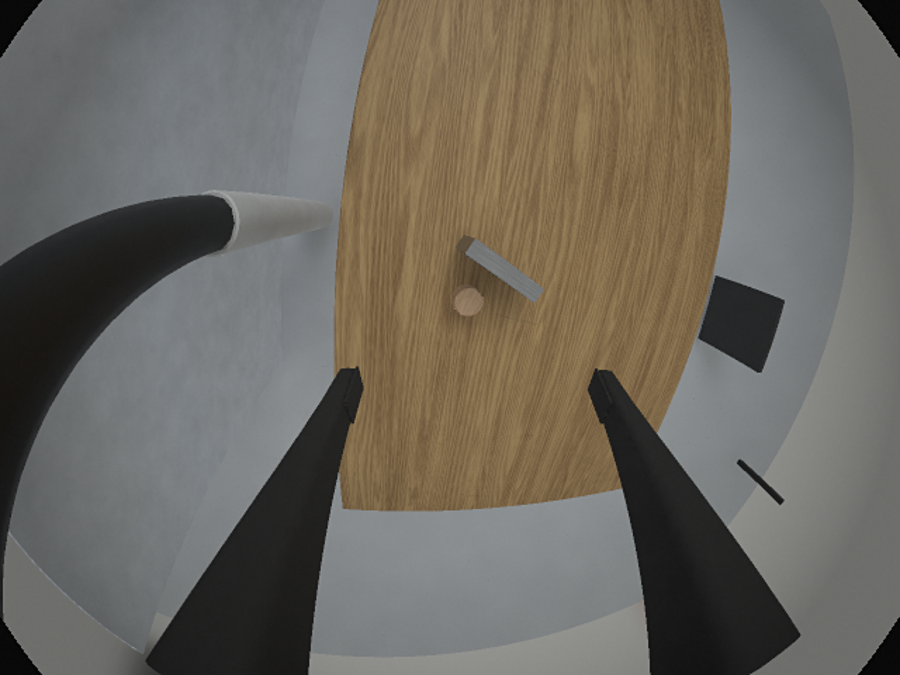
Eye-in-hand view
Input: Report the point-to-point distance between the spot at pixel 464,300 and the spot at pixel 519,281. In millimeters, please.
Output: 77
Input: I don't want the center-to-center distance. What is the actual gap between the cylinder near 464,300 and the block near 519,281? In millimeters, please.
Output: 29
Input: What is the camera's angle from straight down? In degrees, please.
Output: 23
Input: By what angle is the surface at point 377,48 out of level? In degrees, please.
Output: 0
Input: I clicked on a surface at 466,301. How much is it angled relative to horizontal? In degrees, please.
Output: 0
